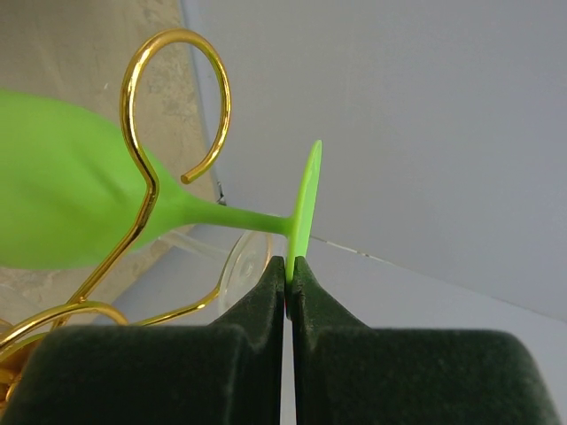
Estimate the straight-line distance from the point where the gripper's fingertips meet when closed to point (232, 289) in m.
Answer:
0.05

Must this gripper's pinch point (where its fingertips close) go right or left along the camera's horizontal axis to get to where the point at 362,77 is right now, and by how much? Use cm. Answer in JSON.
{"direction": "right", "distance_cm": 9.5}

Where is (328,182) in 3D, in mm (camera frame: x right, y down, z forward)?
(64, -57, 575)

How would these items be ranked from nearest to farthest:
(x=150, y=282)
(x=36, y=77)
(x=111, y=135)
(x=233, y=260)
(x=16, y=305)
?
(x=111, y=135)
(x=233, y=260)
(x=36, y=77)
(x=16, y=305)
(x=150, y=282)

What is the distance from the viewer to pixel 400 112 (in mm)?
447

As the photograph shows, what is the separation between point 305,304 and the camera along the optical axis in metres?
0.09

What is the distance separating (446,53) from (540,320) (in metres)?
0.42

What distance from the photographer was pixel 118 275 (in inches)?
20.28

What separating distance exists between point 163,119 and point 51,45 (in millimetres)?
170

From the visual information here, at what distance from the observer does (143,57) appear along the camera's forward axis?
0.10 m

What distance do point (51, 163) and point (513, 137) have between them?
0.45 meters

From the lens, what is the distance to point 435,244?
0.55m

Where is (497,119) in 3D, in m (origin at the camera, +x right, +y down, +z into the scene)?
(0.241, -0.113, 0.399)

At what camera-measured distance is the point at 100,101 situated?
1.337ft

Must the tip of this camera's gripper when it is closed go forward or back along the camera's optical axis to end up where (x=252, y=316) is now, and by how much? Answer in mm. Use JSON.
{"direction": "back", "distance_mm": 70}

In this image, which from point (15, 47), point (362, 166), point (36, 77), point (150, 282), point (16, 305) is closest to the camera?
point (15, 47)

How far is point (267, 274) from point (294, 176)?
49.7 centimetres

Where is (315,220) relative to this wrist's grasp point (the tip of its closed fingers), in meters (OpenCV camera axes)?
(0.050, -0.011, 0.491)

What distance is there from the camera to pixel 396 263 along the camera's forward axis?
2.009 feet

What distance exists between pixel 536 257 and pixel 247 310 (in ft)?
1.74

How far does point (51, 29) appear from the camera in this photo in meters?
0.34

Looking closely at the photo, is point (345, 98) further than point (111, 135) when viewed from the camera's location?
Yes

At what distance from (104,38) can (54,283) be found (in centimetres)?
29.8

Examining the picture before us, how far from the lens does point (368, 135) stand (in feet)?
1.60

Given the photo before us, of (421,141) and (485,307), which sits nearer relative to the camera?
(421,141)

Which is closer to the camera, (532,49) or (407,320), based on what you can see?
(532,49)

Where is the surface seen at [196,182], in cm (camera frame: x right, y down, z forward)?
(-16.5, -6.1, 61.5)
